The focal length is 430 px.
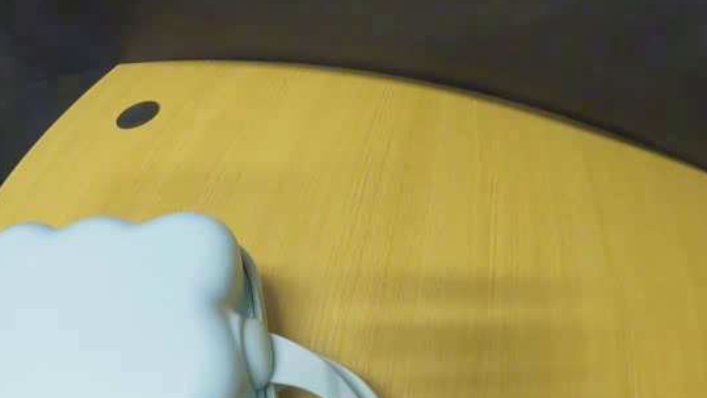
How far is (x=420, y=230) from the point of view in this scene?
0.357m

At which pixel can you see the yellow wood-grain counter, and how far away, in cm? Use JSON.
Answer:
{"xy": [546, 285], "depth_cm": 32.7}

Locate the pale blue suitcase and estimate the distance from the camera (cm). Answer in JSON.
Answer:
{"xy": [80, 376], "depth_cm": 14.4}

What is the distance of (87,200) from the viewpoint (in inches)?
14.37

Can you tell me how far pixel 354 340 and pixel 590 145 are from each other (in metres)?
0.405

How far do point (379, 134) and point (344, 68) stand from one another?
0.484 feet

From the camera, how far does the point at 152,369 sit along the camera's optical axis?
0.150 meters

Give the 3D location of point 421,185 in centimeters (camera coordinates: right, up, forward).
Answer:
(6.3, 1.5, 39.2)

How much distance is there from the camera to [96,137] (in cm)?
42.8

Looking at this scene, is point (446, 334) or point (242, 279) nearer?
point (242, 279)

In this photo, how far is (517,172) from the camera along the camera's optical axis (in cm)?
41.8

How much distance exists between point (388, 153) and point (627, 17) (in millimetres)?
329

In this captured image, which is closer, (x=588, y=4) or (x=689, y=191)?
(x=588, y=4)

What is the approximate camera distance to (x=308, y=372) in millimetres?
187

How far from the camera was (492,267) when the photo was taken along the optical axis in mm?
336

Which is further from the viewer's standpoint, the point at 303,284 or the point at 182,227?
the point at 303,284

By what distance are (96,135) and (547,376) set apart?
1.780 ft

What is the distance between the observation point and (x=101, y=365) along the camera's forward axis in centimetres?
14.9

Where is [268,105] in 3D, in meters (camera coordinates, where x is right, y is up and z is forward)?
(-0.097, 0.123, 0.462)
